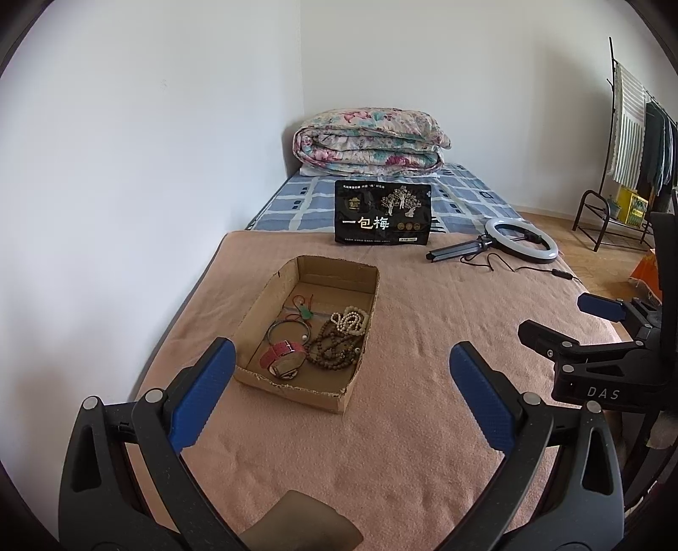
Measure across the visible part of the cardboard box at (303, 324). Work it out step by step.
Physical size ~ 18.6 cm
Opposite edges: (250, 309), (366, 343)
Apparent size = sqrt((366 - 250)**2 + (343 - 309)**2) = 121 px
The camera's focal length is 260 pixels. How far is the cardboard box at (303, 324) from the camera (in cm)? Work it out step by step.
Distance = focal length * physical size / apparent size = 260 * 18.6 / 121 = 40.0 cm
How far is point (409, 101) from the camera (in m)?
1.352
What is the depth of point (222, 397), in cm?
31.2
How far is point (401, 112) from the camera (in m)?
1.040
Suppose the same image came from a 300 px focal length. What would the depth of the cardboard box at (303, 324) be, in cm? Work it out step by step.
Distance = focal length * physical size / apparent size = 300 * 18.6 / 121 = 46.1 cm
